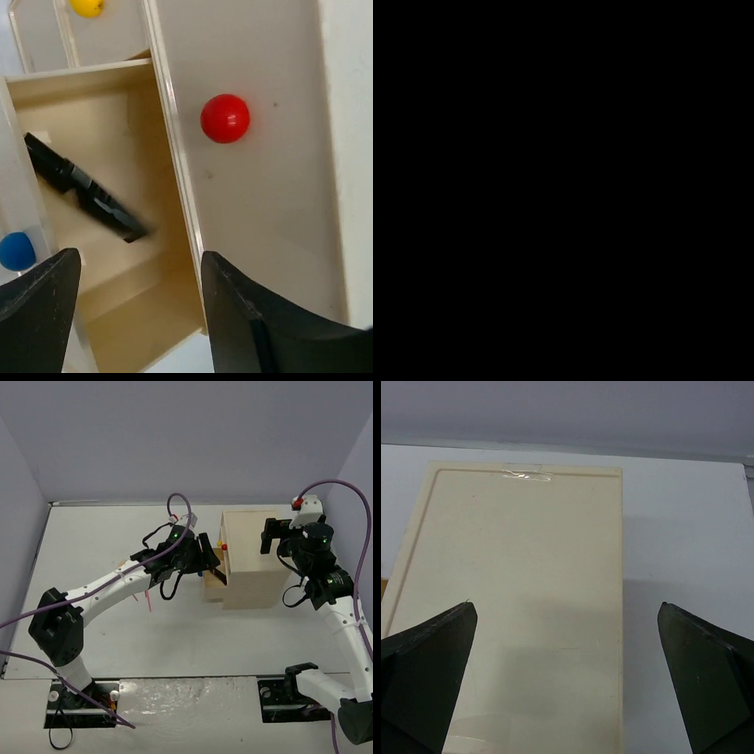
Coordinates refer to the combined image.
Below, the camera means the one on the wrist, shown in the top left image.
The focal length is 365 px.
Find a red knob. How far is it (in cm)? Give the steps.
Location: (224, 118)
Edges: (200, 119), (250, 119)
Apparent span = 250 - 200 = 50 px
Real span ~ 2.0 cm
Distance = focal length * real span / apparent span = 365 * 2.0 / 50 = 14.6 cm
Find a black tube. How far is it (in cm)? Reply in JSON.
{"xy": [83, 186], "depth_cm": 18.4}
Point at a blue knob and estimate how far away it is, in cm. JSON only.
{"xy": [16, 250], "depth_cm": 16.5}
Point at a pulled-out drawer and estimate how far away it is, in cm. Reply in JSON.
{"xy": [130, 293], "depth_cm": 24.2}
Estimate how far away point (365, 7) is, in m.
0.125
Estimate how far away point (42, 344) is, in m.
0.102
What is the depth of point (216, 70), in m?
0.147
